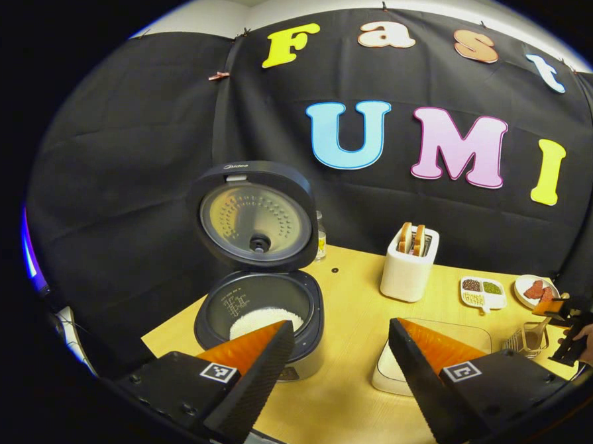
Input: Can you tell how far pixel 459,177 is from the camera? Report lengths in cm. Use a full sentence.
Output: Pixel 459,177 has a depth from the camera of 56.6 cm.
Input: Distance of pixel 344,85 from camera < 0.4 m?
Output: No.
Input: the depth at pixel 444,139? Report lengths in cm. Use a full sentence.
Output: Pixel 444,139 appears at a camera distance of 55.1 cm.
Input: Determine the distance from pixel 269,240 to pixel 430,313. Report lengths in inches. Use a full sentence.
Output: Between pixel 269,240 and pixel 430,313, the distance is 18.0 in.
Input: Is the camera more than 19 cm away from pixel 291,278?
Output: Yes.
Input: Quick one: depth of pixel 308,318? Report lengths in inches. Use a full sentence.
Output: Seen from the camera, pixel 308,318 lies at a depth of 12.2 in.
